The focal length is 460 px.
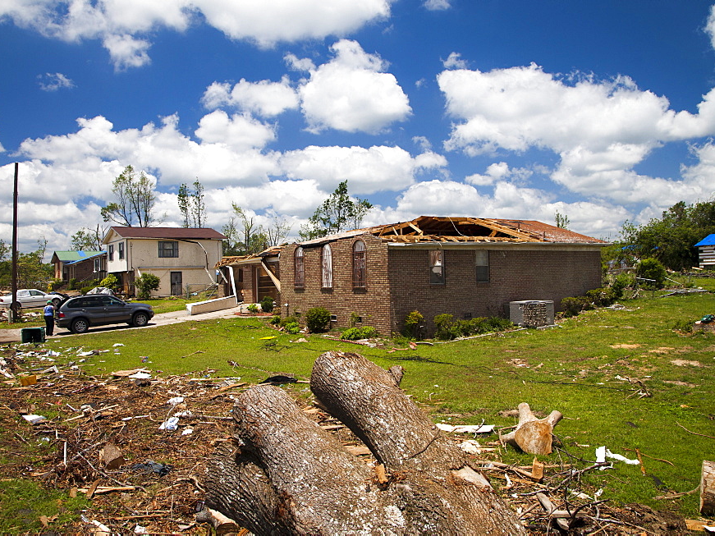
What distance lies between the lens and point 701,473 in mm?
4553

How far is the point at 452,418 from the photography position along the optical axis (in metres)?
6.89

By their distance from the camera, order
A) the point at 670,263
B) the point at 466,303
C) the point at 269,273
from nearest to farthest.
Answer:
the point at 466,303 → the point at 269,273 → the point at 670,263

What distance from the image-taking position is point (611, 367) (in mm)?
9870

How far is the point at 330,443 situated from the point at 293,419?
0.44 meters

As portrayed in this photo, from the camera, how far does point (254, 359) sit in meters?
12.0

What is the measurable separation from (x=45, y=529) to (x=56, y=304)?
89.3ft

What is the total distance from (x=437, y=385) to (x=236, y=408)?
5.36 meters

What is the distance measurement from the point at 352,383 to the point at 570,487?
2.42m

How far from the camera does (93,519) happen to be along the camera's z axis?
4459 millimetres

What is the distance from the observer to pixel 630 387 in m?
8.23

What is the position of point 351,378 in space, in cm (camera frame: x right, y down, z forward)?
(-6, 117, 488)

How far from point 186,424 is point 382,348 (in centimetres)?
769

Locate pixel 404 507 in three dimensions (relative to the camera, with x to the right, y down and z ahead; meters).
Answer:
(0.33, 1.71, 3.30)

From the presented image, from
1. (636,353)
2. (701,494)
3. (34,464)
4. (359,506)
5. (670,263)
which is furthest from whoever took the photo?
(670,263)

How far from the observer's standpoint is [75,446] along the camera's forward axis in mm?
6104

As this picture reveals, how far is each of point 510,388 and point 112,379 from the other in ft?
27.2

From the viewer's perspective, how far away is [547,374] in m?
9.66

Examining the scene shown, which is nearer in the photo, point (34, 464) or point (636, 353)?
point (34, 464)

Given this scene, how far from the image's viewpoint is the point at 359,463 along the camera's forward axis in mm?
4036

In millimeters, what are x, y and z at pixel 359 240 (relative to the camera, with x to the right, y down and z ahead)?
(50, -964, 15989)

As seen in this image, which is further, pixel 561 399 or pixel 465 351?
pixel 465 351

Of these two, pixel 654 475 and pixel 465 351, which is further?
pixel 465 351
